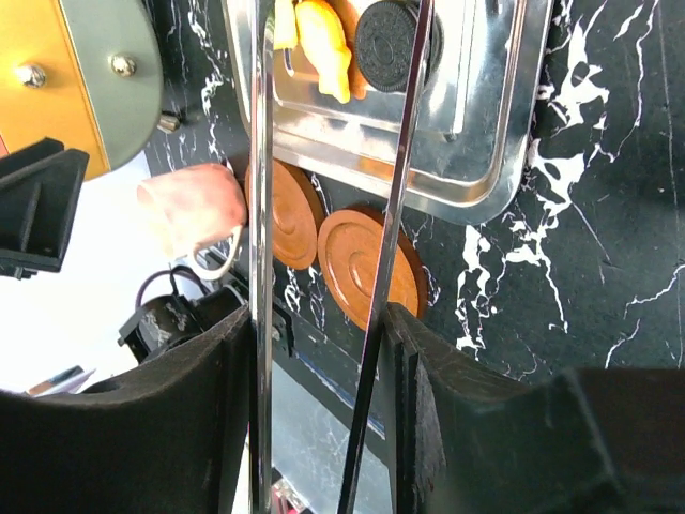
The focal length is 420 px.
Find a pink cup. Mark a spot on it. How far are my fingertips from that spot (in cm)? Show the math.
Where the fingertips would meet: at (320, 308), depth ≈ 14.9 cm
Pink cup: at (194, 206), depth ≈ 41.2 cm
Ahead = object depth - fingertip depth = 41.2 - 14.9 = 26.3 cm
Right of the fingertips ≈ -13.8 cm
Down from the fingertips ≈ -7.0 cm
Distance = √(ahead² + right² + down²) = √(26.3² + (-13.8)² + (-7.0)²) = 30.5 cm
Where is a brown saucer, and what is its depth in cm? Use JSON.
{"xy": [298, 211], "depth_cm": 36.6}
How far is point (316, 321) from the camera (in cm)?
44.2
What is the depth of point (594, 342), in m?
0.217
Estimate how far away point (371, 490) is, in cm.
51.3
